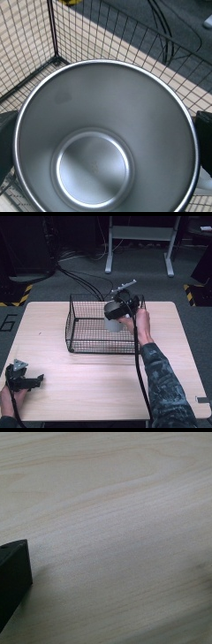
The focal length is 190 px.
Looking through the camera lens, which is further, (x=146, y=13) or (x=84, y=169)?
(x=146, y=13)

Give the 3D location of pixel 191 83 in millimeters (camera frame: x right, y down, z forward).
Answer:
(162, -43, 383)

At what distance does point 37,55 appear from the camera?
366 mm

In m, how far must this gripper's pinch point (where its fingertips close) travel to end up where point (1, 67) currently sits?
0.309

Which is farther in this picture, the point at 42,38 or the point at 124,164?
the point at 42,38

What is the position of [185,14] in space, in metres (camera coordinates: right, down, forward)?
(0.619, -0.714, 1.553)

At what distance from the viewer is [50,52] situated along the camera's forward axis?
37.1 centimetres

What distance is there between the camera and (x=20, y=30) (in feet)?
1.279

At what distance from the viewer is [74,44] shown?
0.391 metres

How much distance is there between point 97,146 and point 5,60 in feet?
1.040

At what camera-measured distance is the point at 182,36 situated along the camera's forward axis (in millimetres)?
1440

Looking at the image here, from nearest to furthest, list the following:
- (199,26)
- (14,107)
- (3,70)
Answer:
(14,107) → (3,70) → (199,26)

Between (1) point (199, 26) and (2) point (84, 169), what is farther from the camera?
(1) point (199, 26)

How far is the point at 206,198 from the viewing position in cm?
28.8

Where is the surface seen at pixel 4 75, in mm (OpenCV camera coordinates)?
(-185, -56, 334)

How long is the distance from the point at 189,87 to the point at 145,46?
0.969m

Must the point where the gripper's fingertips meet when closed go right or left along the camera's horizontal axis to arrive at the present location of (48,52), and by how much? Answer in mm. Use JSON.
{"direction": "left", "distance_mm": 114}

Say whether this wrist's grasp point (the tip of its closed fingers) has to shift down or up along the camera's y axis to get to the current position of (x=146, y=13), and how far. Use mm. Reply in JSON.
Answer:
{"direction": "up", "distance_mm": 723}

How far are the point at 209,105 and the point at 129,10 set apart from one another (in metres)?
1.371

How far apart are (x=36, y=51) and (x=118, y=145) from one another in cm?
32.0

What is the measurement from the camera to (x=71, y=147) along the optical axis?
114 millimetres

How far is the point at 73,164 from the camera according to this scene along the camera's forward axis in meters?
0.109

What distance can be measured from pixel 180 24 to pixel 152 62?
4.289 ft

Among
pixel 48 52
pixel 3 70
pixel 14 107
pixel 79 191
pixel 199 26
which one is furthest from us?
pixel 199 26

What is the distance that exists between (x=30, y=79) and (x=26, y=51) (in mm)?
70

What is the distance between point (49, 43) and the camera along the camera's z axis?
37.9 cm

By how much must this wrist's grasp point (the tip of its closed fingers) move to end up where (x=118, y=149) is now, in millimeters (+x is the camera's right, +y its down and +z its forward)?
(9, 20, 4)
